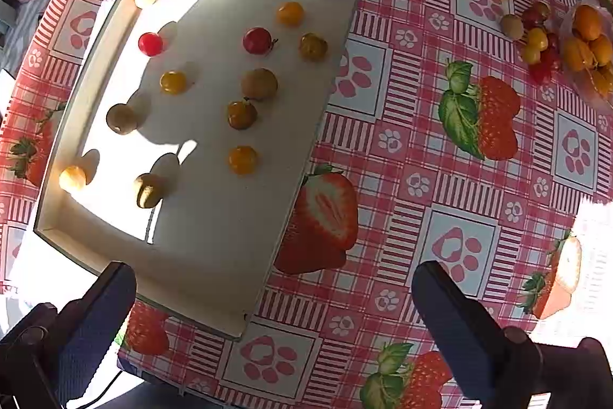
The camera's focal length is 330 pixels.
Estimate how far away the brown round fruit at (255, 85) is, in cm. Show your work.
Real span ≈ 2.7 cm
Opposite edges: (241, 88), (277, 81)
Span in pixels = √((277 - 241)² + (88 - 81)²) = 37 px
Distance from the camera = focal length · real span / span in pixels = 330 · 2.7 / 37 = 24.1 cm
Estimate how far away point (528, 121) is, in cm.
23.2
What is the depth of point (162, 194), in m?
0.257
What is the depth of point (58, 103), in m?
0.273
